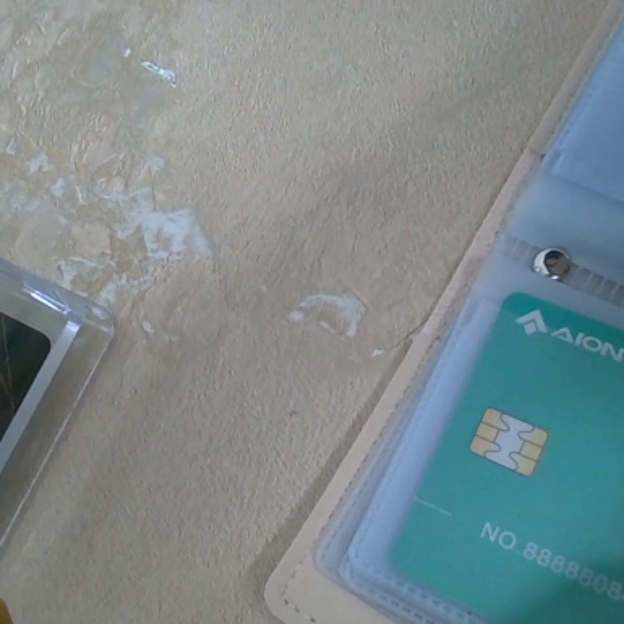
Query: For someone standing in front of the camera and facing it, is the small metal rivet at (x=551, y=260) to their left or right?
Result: left
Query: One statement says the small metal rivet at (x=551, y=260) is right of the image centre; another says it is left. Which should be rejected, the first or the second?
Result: the second
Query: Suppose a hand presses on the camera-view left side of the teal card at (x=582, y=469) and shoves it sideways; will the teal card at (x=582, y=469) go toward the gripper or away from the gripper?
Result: away from the gripper
